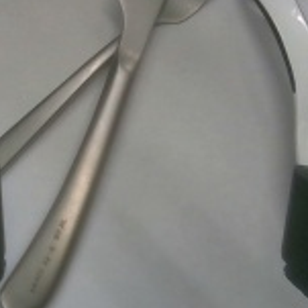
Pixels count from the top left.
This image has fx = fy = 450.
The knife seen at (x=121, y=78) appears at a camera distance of 19 centimeters.
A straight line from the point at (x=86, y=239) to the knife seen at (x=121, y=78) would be 7 centimeters long.
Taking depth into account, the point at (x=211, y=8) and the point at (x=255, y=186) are 8 centimeters apart.
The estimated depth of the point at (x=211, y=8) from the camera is 21 centimeters.
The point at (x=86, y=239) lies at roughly 17 centimeters from the camera.
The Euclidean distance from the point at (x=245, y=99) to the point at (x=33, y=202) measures 10 centimeters.
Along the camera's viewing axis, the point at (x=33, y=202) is 17 centimeters out.
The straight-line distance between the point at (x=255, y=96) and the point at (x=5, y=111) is 11 centimeters.
